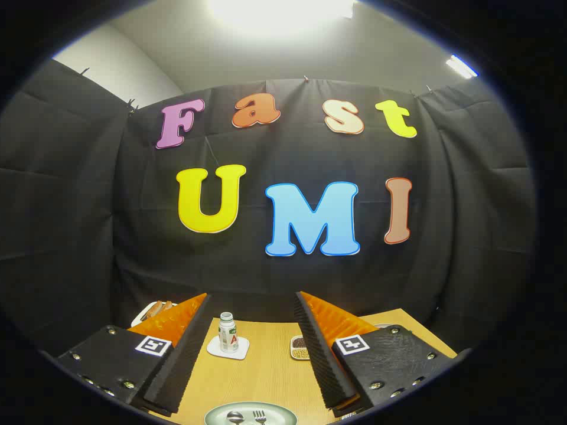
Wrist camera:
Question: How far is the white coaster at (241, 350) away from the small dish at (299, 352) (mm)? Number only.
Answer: 196

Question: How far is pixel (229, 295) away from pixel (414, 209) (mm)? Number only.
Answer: 852

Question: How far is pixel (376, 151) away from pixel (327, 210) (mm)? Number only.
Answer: 350

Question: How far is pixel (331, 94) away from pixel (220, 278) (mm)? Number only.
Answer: 993

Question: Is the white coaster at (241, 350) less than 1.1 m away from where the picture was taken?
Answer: yes

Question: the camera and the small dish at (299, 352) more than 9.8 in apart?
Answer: yes

